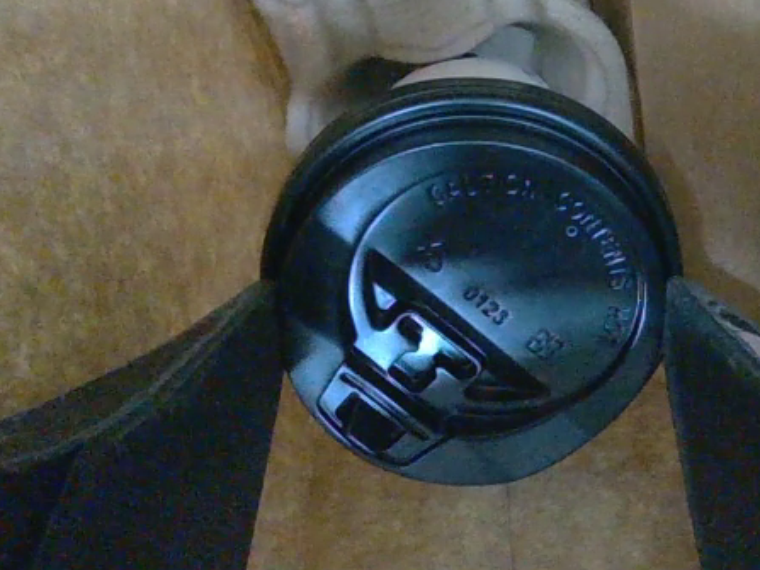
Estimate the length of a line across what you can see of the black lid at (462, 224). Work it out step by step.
True span ~ 8.2 cm
Opposite edges: (428, 84), (523, 475)
Apparent span = sqrt((523 - 428)**2 + (475 - 84)**2) = 402 px
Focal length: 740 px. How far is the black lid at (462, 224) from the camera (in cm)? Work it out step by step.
Distance from the camera = focal length * true span / apparent span = 740 * 8.2 / 402 = 15.1 cm
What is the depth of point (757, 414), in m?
0.093
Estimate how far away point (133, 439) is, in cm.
7.9
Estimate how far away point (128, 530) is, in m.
0.077
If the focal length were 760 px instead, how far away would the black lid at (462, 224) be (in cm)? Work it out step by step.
Distance from the camera = focal length * true span / apparent span = 760 * 8.2 / 402 = 15.5 cm
